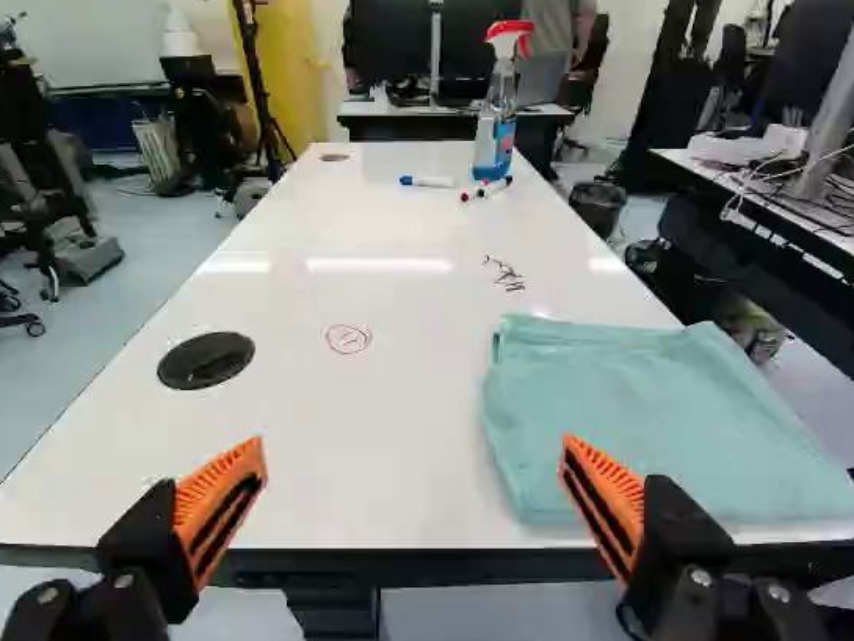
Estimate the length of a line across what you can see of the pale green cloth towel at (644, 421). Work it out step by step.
Physical size ≈ 24.2 cm
Endpoints: (483, 420), (802, 423)
Size in pixels = √((802 - 483)² + (423 - 420)²) = 319 px
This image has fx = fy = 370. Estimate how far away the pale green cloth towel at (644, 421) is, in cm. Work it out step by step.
Distance = focal length · physical size / size in pixels = 370 · 24.2 / 319 = 28.1 cm
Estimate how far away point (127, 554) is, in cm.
10.4
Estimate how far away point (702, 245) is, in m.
0.898
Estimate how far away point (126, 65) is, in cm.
381.0
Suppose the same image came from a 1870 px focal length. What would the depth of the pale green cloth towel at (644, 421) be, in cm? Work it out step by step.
Distance = focal length · physical size / size in pixels = 1870 · 24.2 / 319 = 141.9 cm
